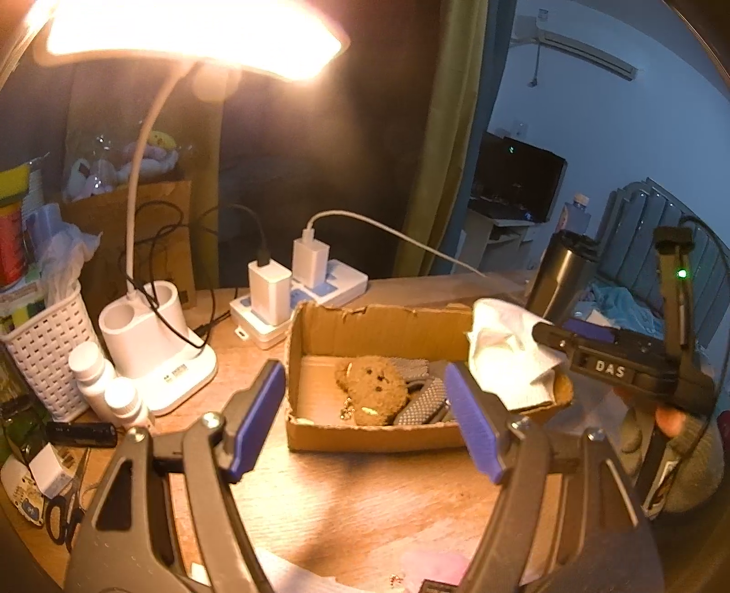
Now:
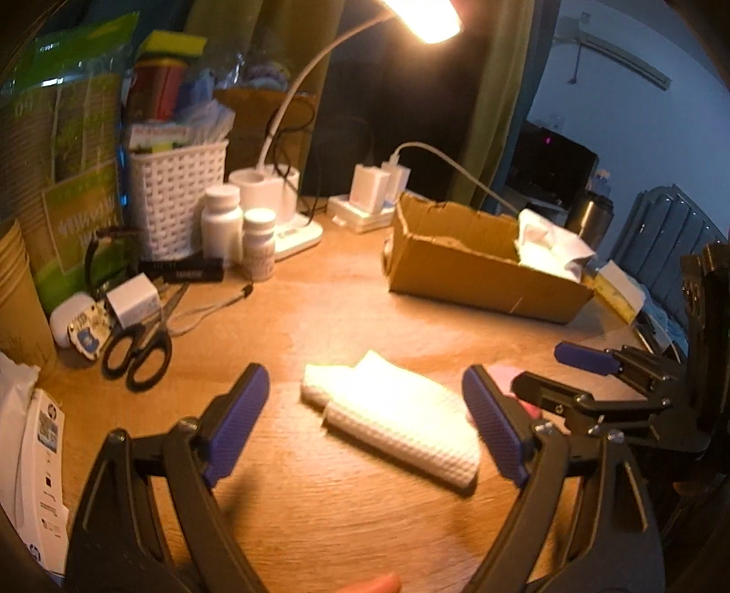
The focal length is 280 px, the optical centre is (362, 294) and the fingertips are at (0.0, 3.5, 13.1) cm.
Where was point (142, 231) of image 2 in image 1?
[36, 397]
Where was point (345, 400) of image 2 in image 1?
out of view
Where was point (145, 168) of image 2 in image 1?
[10, 346]
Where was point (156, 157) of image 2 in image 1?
[14, 334]
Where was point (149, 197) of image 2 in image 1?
[26, 371]
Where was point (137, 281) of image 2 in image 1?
[46, 454]
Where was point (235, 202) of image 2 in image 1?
[98, 371]
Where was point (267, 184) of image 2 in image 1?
[136, 324]
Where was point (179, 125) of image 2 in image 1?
[29, 281]
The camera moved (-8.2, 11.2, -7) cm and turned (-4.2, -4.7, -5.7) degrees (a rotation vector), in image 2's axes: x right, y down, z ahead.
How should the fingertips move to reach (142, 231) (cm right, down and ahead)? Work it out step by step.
Same point in image 1: (36, 397)
Lens distortion: too large to triangulate
Estimated depth ≈ 19.3 cm
Right of the camera ≈ -20.3 cm
Down from the camera ≈ -5.8 cm
Offset = (right, down, depth) − fingertips = (-20.3, -5.8, 19.3) − (0.0, 3.5, 13.1) = (-20.3, -9.3, 6.2) cm
If I closed now, would that point be between the fingertips? no
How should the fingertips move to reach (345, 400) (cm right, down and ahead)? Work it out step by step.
Same point in image 1: out of view, so can't triangulate
Estimated depth ≈ 15.6 cm
Right of the camera ≈ -1.0 cm
Down from the camera ≈ 6.2 cm
Offset = (right, down, depth) − fingertips = (-1.0, 6.2, 15.6) − (0.0, 3.5, 13.1) = (-1.0, 2.7, 2.5) cm
If I closed now, would that point be between the fingertips? no
